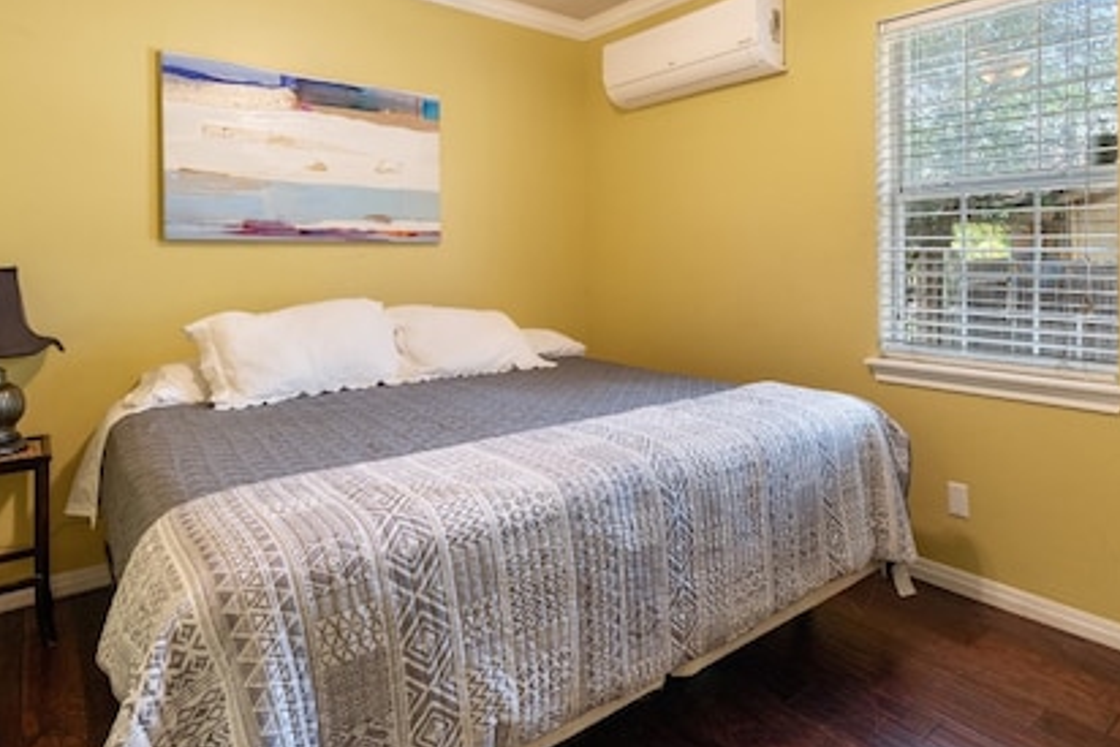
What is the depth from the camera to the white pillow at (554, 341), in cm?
336.0
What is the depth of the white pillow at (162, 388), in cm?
235.4
